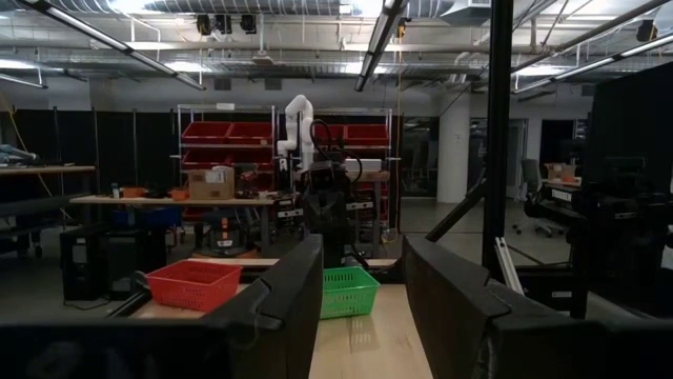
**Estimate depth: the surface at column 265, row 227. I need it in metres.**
around 2.84 metres

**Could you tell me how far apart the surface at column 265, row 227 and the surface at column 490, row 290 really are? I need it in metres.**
around 2.85 metres

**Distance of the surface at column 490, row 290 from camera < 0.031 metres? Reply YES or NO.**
NO

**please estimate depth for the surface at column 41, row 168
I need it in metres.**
around 2.98 metres

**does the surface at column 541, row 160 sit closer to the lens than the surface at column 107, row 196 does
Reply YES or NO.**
NO

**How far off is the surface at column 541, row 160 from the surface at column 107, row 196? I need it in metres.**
around 5.14 metres

